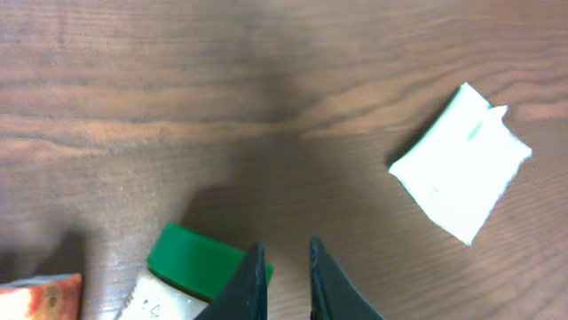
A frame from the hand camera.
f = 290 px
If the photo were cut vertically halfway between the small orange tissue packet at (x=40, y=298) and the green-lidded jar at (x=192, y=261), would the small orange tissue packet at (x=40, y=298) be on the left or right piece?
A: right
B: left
B
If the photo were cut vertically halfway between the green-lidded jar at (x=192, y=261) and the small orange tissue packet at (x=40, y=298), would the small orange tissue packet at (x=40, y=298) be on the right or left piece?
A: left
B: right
A
